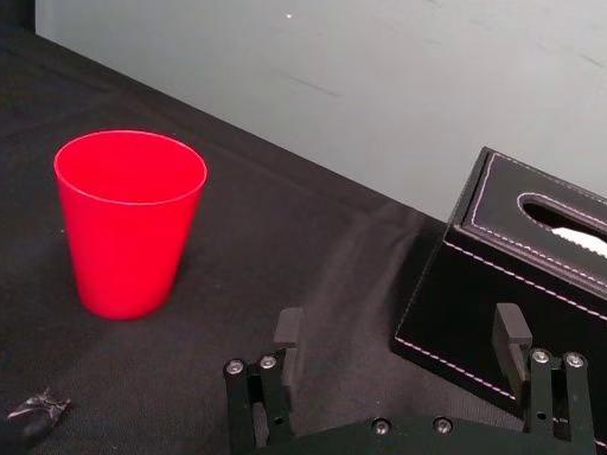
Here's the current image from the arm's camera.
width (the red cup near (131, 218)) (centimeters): 5.6
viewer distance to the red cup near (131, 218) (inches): 7.7
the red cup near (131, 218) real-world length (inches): 3.7
